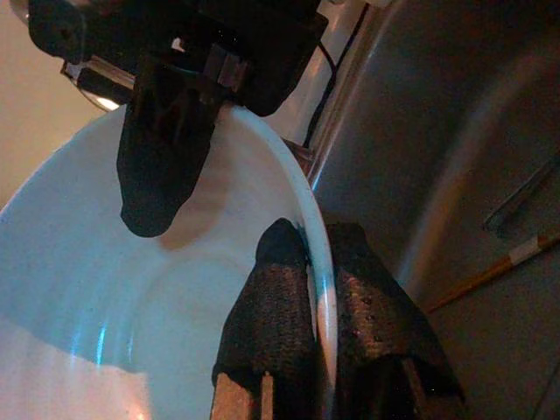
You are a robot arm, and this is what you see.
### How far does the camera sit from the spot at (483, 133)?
418 millimeters

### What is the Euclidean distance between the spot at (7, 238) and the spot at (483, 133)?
466 millimeters

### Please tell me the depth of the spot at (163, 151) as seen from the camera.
119 millimeters

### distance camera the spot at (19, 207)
151 millimeters

